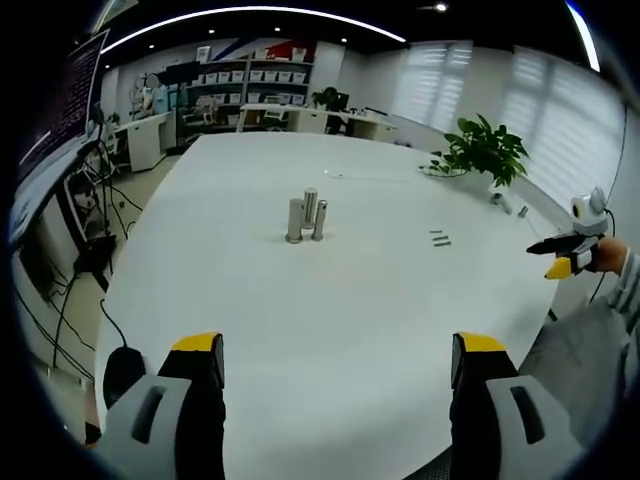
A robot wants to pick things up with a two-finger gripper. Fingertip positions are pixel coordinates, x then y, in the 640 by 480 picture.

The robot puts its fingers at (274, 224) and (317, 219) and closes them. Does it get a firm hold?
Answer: No

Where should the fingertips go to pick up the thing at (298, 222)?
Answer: [[282, 222], [308, 217]]

